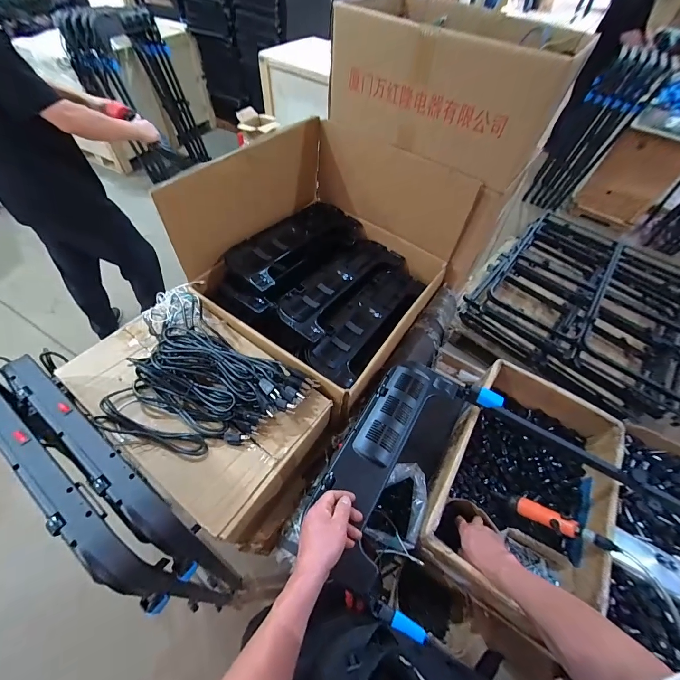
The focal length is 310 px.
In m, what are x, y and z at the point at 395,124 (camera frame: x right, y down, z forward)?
(0.148, -0.576, 0.842)

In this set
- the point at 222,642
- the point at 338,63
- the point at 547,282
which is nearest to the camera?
the point at 338,63

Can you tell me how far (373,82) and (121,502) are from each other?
103.1 centimetres

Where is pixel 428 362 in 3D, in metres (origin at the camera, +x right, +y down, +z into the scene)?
(0.243, 0.061, 0.863)

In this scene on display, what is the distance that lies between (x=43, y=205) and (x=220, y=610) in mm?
1713

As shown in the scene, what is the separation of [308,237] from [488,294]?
1.24 m

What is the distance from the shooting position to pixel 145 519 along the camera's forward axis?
46.2cm

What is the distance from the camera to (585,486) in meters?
0.80

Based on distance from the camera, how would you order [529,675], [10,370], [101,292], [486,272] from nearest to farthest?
[10,370] → [529,675] → [101,292] → [486,272]

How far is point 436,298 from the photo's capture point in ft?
3.34

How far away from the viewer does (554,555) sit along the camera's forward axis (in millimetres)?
712

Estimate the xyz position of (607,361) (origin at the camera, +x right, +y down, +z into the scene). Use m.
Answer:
(1.257, 0.099, 1.481)

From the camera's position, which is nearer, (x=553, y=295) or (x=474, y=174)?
(x=474, y=174)

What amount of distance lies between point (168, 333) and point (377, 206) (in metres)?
0.74

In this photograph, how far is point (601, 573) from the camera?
61.3cm

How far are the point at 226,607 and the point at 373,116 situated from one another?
1671mm

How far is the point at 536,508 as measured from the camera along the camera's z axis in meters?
0.72

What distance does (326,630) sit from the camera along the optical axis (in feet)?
1.97

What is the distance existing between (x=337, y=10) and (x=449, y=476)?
1.11 metres

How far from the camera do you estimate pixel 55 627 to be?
1.26 m

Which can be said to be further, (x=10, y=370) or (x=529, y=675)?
(x=529, y=675)

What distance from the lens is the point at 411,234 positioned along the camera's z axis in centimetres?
103.1

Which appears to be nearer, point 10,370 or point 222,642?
point 10,370
